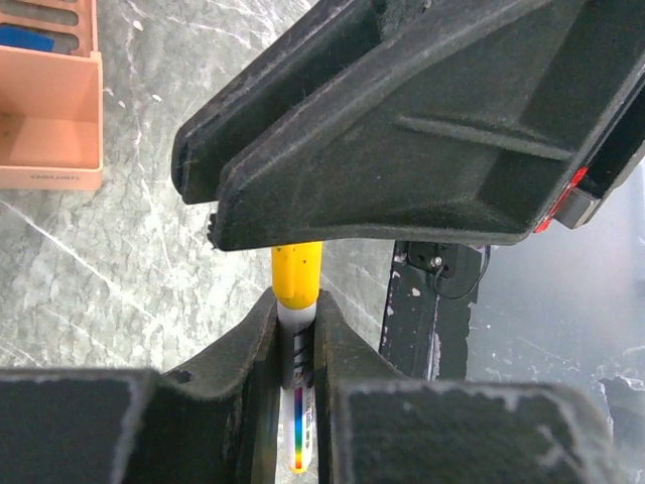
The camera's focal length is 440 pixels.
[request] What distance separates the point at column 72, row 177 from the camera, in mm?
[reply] Roughly 327 mm.
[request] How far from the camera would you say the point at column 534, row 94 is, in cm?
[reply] About 9.4 cm from the camera.
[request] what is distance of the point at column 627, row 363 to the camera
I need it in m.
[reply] Maybe 0.630 m.
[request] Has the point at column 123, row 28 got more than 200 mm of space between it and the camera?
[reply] Yes
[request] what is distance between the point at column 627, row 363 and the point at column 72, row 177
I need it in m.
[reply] Straight line: 0.740 m.
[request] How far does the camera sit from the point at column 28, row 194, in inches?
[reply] Roughly 13.2 in.
